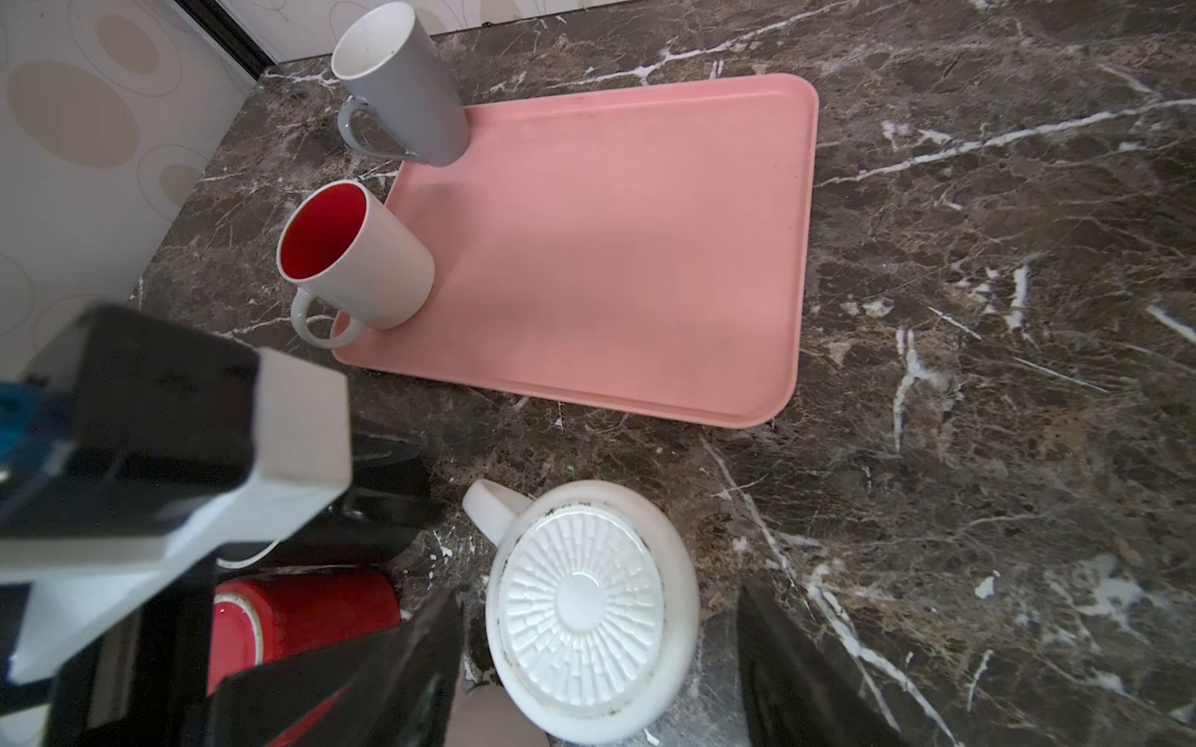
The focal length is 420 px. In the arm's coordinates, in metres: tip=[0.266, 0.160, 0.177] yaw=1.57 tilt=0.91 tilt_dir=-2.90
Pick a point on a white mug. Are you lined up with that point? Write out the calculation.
White mug: at (592, 592)
Going straight down, the gripper lands at: (653, 587)
Gap right in the image ≈ -0.026 m
Gap up in the image ≈ -0.002 m
Image right, in the arm's axes = (cos(yaw), sin(yaw)) = (cos(1.57), sin(1.57)) = (0.001, 1.000)
Image up, in the arm's axes = (-sin(yaw), cos(yaw)) = (-1.000, 0.001)
Move = gap right * image right + gap up * image up = -0.026 * (0.001, 1.000) + (-0.002) * (-1.000, 0.001) = (0.002, -0.026) m
Target = tip + move = (0.266, 0.160) + (0.002, -0.026) = (0.268, 0.134) m
Distance to move = sqrt(0.002^2 + (-0.026)^2) = 0.026 m
Lined up (within 0.02 m)? 0.026 >= 0.02, so no
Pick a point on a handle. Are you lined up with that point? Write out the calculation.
Handle: at (492, 504)
Going straight down, the gripper lands at: (653, 587)
Gap right in the image ≈ -0.074 m
Gap up in the image ≈ 0.032 m
Image right, in the arm's axes = (cos(yaw), sin(yaw)) = (cos(1.57), sin(1.57)) = (0.001, 1.000)
Image up, in the arm's axes = (-sin(yaw), cos(yaw)) = (-1.000, 0.001)
Move = gap right * image right + gap up * image up = -0.074 * (0.001, 1.000) + 0.032 * (-1.000, 0.001) = (-0.032, -0.074) m
Target = tip + move = (0.266, 0.160) + (-0.032, -0.074) = (0.234, 0.086) m
Distance to move = sqrt((-0.032)^2 + (-0.074)^2) = 0.081 m
Lined up (within 0.02 m)? 0.081 >= 0.02, so no
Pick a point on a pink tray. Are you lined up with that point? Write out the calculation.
Pink tray: at (612, 226)
Going straight down, the gripper lands at: (653, 587)
Gap right in the image ≈ -0.032 m
Gap up in the image ≈ 0.239 m
Image right, in the arm's axes = (cos(yaw), sin(yaw)) = (cos(1.57), sin(1.57)) = (0.001, 1.000)
Image up, in the arm's axes = (-sin(yaw), cos(yaw)) = (-1.000, 0.001)
Move = gap right * image right + gap up * image up = -0.032 * (0.001, 1.000) + 0.239 * (-1.000, 0.001) = (-0.239, -0.032) m
Target = tip + move = (0.266, 0.160) + (-0.239, -0.032) = (0.027, 0.128) m
Distance to move = sqrt((-0.239)^2 + (-0.032)^2) = 0.241 m
Lined up (within 0.02 m)? 0.241 >= 0.02, so no
